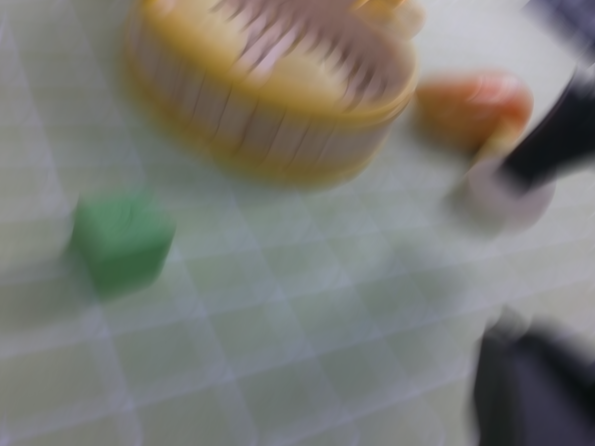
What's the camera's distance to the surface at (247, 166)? 39.7 cm
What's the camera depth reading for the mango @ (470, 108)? 50.8 cm
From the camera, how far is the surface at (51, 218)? 31.0 cm
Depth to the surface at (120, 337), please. 27.5 cm
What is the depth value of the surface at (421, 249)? 42.8 cm
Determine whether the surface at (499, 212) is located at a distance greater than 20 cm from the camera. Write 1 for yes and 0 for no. 1
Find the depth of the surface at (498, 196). 37.5 cm
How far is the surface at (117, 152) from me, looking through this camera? 36.9 cm
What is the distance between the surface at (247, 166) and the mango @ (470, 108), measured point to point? 23.1 cm
